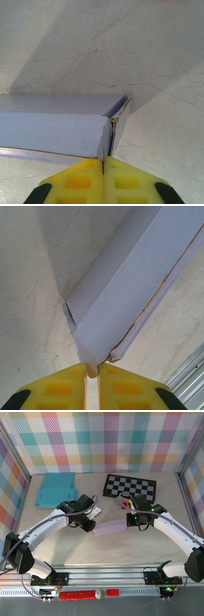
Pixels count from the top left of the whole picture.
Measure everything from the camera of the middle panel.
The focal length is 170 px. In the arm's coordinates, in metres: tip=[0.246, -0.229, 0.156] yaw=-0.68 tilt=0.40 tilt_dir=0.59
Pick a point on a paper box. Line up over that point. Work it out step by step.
Paper box: pixel (136, 283)
Spot straight below the gripper: (78, 327)
Error right in the picture ~ 0.026 m
Error up in the picture ~ 0.049 m
Picture right, in the arm's axes = (cos(yaw), sin(yaw)) = (cos(-0.68), sin(-0.68)) = (0.778, -0.629)
Picture up, in the arm's axes = (-sin(yaw), cos(yaw)) = (0.629, 0.778)
Move = error right * picture right + error up * picture up = 0.026 * (0.778, -0.629) + 0.049 * (0.629, 0.778) = (0.051, 0.022) m
Goal = tip + move = (0.246, -0.229) + (0.051, 0.022) = (0.297, -0.207) m
Distance to move = sqrt(0.051**2 + 0.022**2) = 0.056 m
Already lined up (within 0.02 m)? 0.056 >= 0.02, so no
